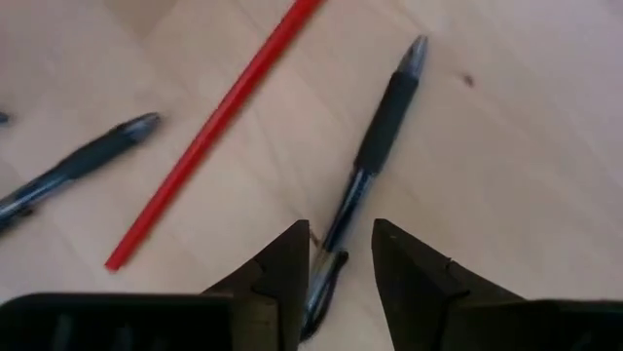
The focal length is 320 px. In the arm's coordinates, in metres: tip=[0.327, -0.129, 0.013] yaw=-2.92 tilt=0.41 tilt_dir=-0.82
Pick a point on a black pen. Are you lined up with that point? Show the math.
Black pen: at (368, 167)
Where the gripper would land: (347, 228)
Error right in the picture ≈ 0.008 m
Error up in the picture ≈ 0.024 m
Picture right, in the arm's axes = (cos(yaw), sin(yaw)) = (cos(-2.92), sin(-2.92)) = (-0.976, -0.220)
Picture up, in the arm's axes = (-sin(yaw), cos(yaw)) = (0.220, -0.976)
Move = error right × picture right + error up × picture up = 0.008 × (-0.976, -0.220) + 0.024 × (0.220, -0.976) = (-0.003, -0.025) m
Goal = tip + move = (0.327, -0.129) + (-0.003, -0.025) = (0.324, -0.154) m
Length of the move = √((-0.003)² + (-0.025)²) = 0.025 m
Lined up (within 0.02 m)? 0.025 ≥ 0.02, so no
